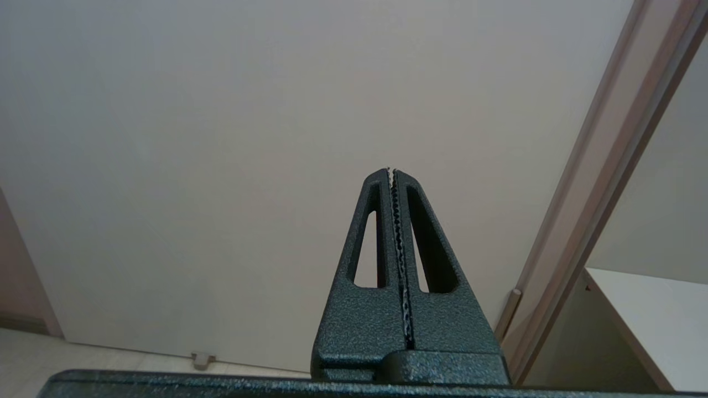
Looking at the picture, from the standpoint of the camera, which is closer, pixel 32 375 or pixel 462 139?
pixel 462 139

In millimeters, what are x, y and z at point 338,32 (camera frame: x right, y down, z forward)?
(-20, -213, 449)

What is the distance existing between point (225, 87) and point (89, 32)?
7.66 inches

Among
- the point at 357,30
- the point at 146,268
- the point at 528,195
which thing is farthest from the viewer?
the point at 146,268

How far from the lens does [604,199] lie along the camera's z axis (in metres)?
0.540

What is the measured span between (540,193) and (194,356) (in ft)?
2.495

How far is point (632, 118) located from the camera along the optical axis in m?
0.483

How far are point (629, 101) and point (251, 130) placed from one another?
52.1cm

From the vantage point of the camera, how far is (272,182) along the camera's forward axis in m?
0.561

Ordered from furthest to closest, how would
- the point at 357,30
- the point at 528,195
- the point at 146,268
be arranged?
the point at 146,268
the point at 528,195
the point at 357,30

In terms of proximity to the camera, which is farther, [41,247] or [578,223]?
[41,247]

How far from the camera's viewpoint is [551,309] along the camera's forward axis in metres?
0.654

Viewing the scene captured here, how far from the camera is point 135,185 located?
0.593 m

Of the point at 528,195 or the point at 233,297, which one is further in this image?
the point at 233,297

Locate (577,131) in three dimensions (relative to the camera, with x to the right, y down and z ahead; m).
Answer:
(0.314, -0.100, 0.500)

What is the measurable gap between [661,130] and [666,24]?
0.441 ft

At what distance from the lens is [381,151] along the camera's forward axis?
1.705 feet

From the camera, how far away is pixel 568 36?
437mm

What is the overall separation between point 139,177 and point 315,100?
1.074 ft

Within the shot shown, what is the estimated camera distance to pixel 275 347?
0.758 m

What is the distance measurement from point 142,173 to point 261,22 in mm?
317

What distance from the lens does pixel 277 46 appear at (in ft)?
1.522

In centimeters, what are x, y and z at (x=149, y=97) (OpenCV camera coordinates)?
(-29.7, -15.3, 51.7)
